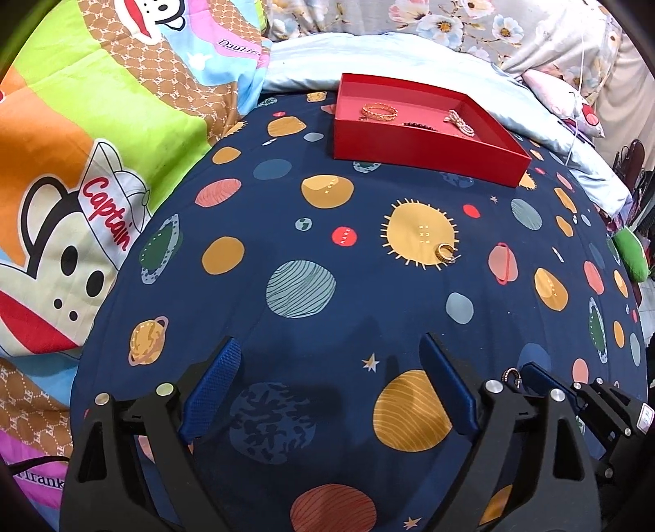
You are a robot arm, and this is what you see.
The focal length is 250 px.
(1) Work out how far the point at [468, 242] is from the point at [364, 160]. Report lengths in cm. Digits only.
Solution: 13.8
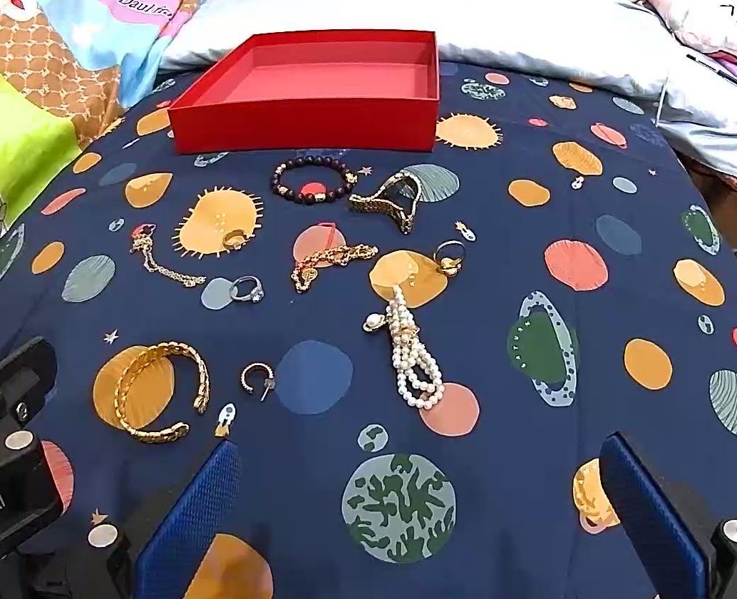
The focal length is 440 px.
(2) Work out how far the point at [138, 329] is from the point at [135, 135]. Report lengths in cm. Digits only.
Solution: 29.7
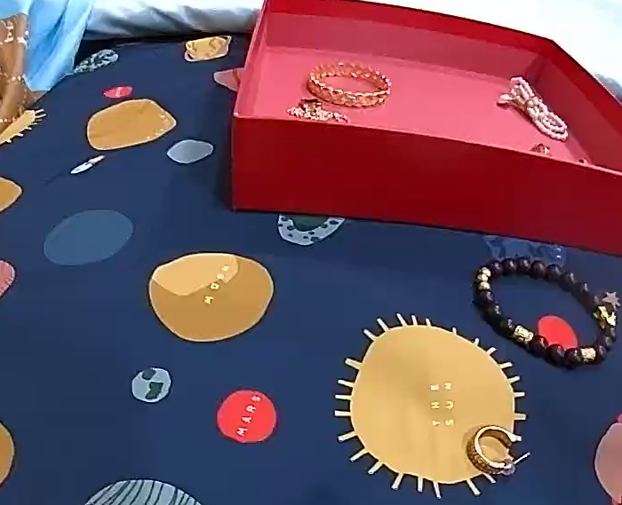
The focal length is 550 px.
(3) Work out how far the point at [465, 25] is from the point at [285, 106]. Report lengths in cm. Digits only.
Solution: 18.7
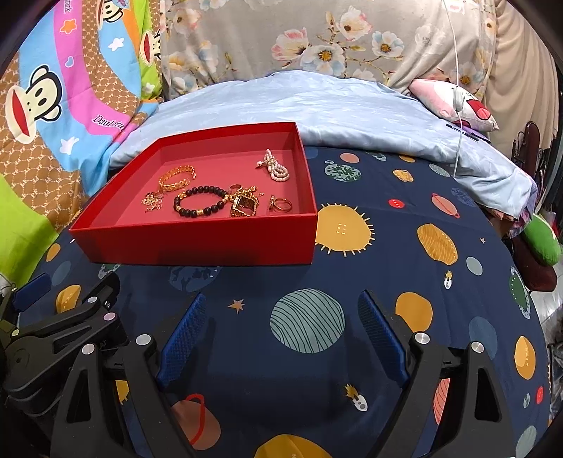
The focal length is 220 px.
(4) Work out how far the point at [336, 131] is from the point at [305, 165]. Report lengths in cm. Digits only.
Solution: 18.8
